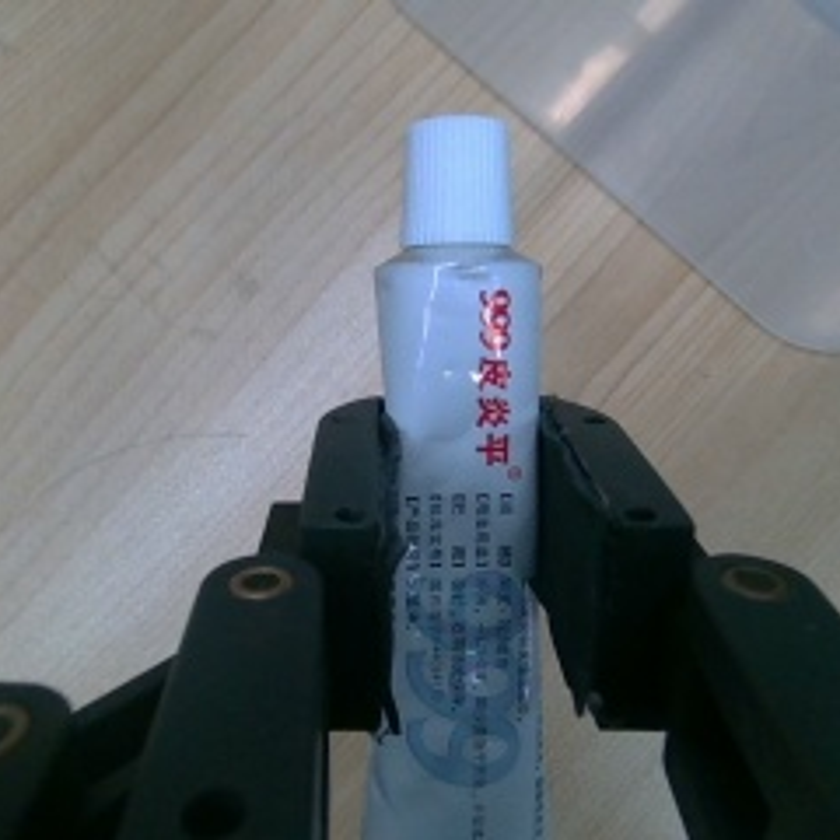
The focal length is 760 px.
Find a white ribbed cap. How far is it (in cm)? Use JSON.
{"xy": [456, 208], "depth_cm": 9.3}
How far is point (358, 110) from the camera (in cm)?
19.5
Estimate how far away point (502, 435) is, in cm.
9.3
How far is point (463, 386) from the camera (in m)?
0.093
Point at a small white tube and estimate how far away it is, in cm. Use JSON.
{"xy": [456, 771], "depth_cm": 9.2}
